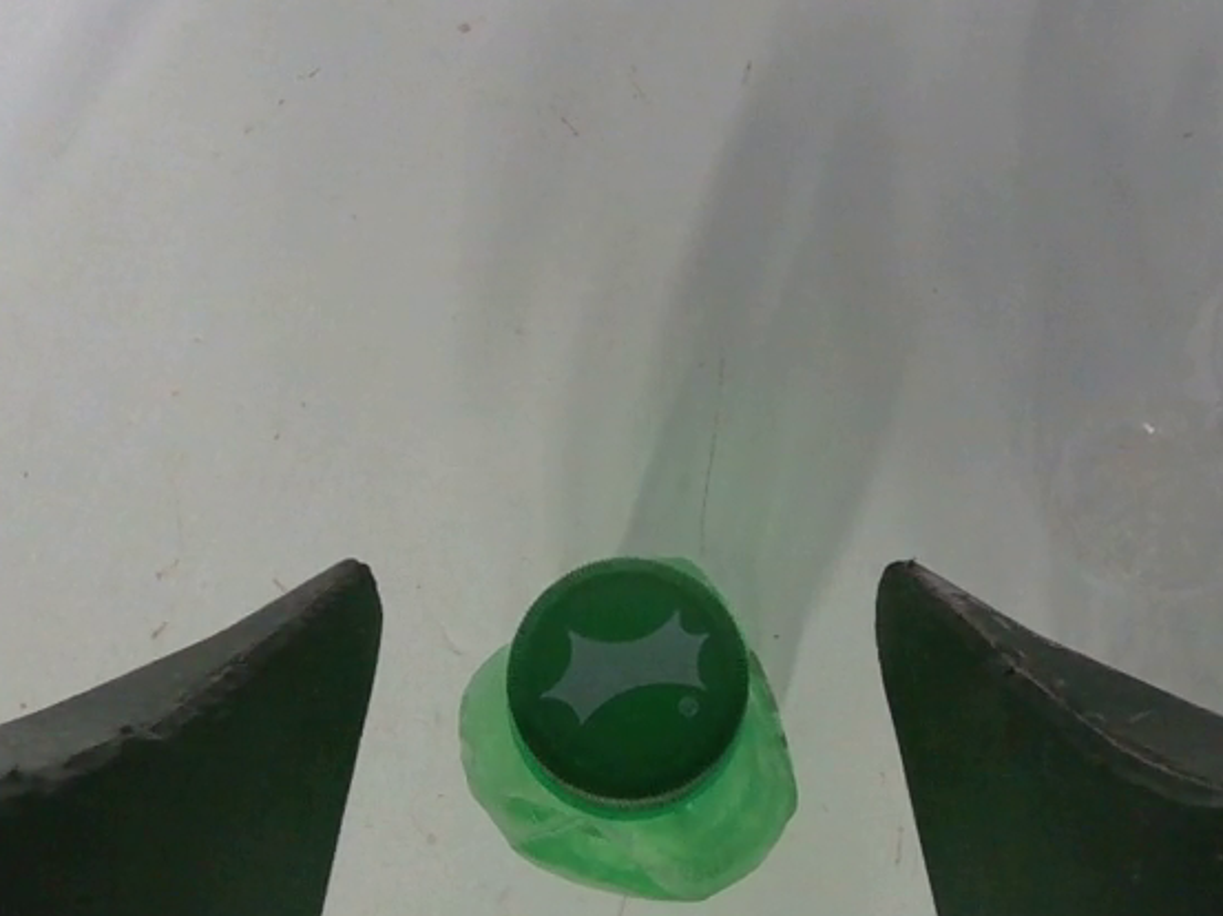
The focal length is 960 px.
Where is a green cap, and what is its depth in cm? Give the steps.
Position in the image: (631, 671)
Edge pixels: (628, 558), (628, 802)
Apparent size = 802 - 558 = 244 px
Actual size ≈ 2.8 cm
Distance from the camera = focal length × actual size / apparent size = 960 × 2.8 / 244 = 11.0 cm
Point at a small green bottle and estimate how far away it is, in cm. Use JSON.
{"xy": [631, 782], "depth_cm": 10.8}
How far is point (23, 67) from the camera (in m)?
0.35
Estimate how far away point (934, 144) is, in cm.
32.9
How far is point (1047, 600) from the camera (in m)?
0.27
